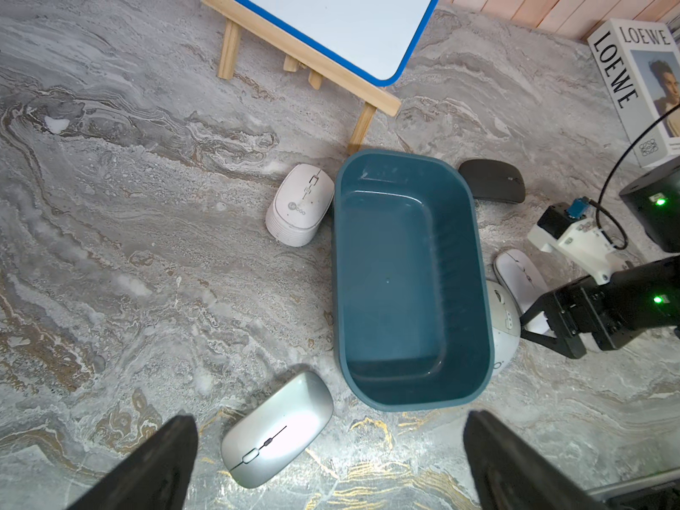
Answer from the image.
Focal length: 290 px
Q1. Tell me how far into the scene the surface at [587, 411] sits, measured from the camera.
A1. 15.0 in

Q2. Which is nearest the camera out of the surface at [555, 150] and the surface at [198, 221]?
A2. the surface at [198, 221]

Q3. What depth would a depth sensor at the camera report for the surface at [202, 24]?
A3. 14.0 in

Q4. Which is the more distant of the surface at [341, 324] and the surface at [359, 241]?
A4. the surface at [359, 241]

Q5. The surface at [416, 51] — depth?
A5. 17.6 in

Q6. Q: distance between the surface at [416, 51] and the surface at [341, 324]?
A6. 16.4 in

